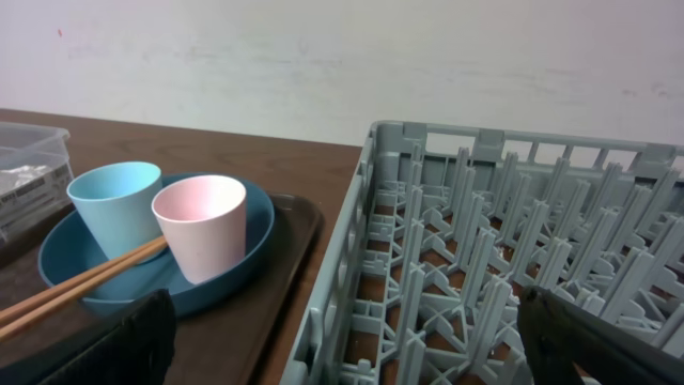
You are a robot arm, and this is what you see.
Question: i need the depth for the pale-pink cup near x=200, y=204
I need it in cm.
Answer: Approximately 32.4 cm.

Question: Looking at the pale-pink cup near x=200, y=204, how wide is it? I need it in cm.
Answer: 6.7 cm or so.

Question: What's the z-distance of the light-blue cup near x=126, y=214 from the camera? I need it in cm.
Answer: It's 29.6 cm away.

